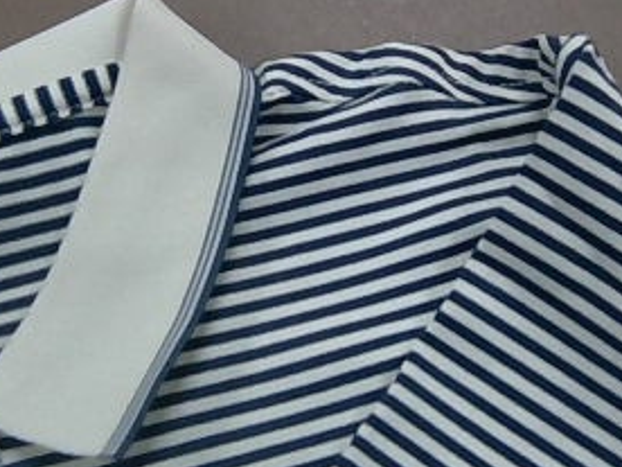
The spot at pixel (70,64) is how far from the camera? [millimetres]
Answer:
It's roughly 292mm from the lens.
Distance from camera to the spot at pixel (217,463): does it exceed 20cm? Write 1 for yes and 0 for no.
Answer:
1
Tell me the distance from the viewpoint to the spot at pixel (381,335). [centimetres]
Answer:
I'd estimate 26.6cm.
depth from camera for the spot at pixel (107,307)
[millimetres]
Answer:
Estimated at 271mm.
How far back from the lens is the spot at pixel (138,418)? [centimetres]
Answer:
Close to 25.6cm.
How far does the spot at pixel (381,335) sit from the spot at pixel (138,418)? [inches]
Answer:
My estimate is 2.5in.
